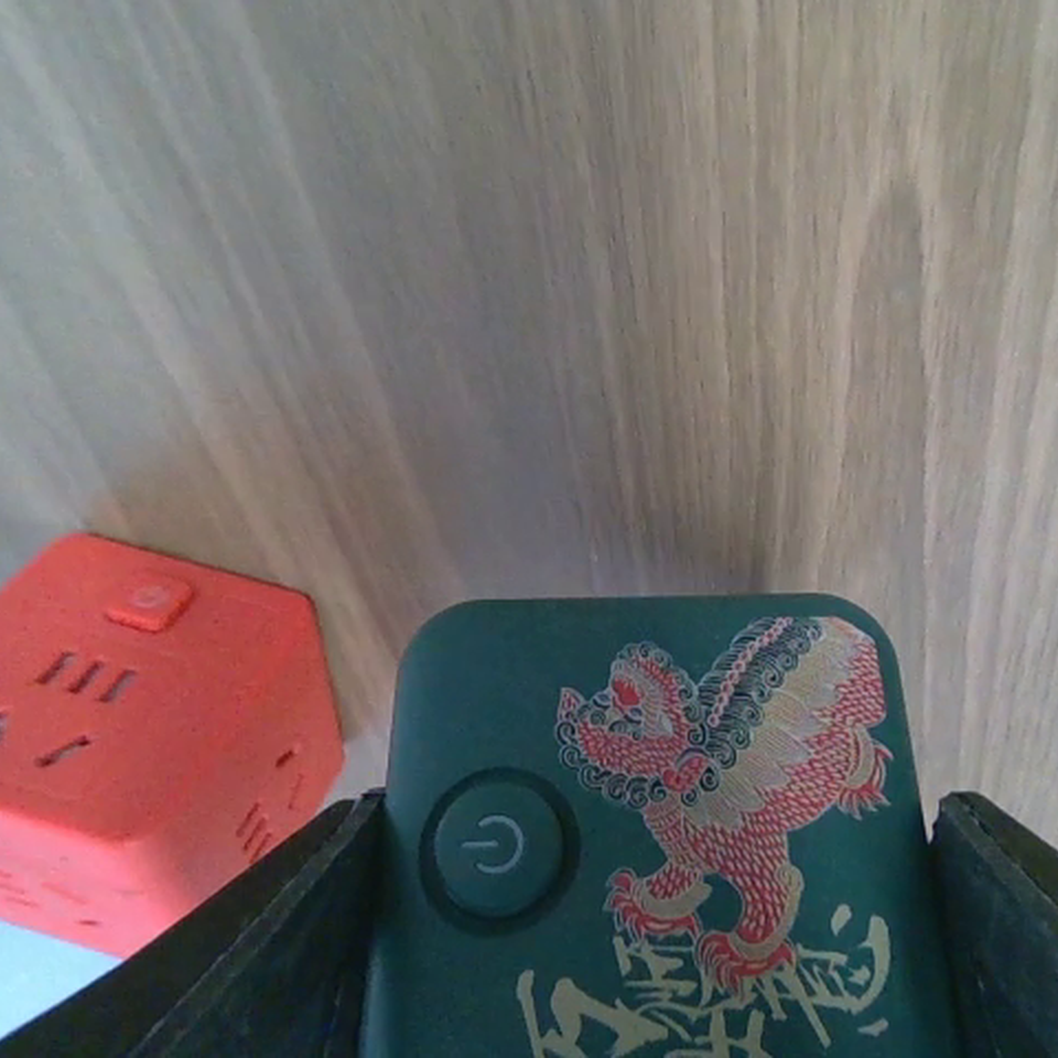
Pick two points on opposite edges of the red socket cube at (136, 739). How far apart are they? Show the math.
Physical size: about 7.8 cm
Endpoints: (79, 944), (186, 561)
Size in pixels = sqrt((186 - 79)^2 + (944 - 561)^2) = 398 px
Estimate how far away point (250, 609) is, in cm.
17.4
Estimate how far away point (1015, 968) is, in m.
0.078
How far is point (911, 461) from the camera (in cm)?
12.6
